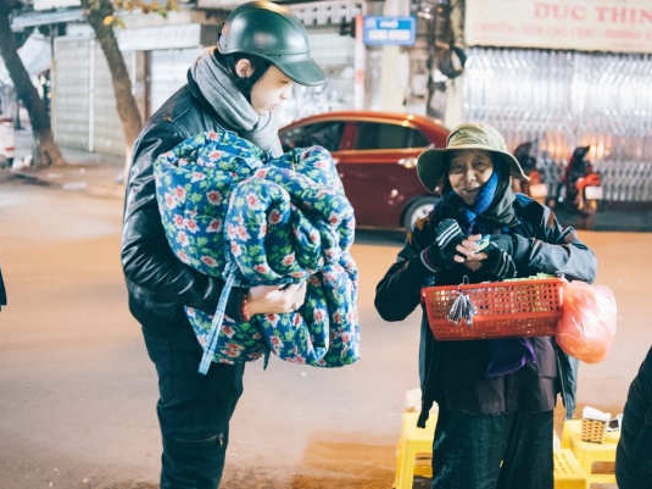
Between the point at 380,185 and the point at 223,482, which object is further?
the point at 380,185

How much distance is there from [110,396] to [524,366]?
10.9ft

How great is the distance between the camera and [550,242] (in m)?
3.64

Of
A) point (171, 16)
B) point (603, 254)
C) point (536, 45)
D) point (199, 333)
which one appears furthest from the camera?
point (171, 16)

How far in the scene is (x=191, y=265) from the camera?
9.27ft

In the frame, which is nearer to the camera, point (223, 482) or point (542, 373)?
point (542, 373)

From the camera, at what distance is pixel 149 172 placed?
9.56ft

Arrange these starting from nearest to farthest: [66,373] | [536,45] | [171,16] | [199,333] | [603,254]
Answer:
[199,333] < [66,373] < [603,254] < [536,45] < [171,16]

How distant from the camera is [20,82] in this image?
2166 cm

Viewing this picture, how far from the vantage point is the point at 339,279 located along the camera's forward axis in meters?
2.86

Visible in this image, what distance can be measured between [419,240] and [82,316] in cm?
502

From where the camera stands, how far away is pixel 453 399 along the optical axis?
345 centimetres

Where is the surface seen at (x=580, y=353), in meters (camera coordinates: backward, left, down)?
(-3.25, -0.86, 0.37)

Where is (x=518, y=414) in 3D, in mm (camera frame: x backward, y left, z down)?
(-3527, -707, 622)

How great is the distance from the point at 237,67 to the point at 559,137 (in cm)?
1449

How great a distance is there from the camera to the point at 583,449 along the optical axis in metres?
4.54

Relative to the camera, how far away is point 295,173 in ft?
8.82

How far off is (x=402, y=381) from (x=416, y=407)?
1.58 metres

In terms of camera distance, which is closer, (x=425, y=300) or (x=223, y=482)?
(x=425, y=300)

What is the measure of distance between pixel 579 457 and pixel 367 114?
8422 millimetres

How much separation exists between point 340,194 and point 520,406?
4.04 ft

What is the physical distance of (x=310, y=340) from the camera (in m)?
2.88

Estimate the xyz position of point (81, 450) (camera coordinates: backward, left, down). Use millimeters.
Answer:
(-5106, 1295, 1089)
